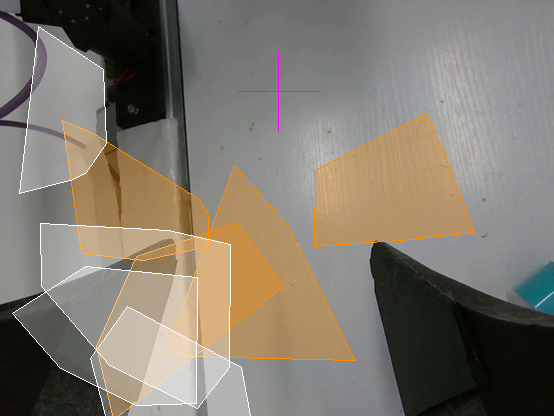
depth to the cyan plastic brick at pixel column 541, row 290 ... 22.0 cm
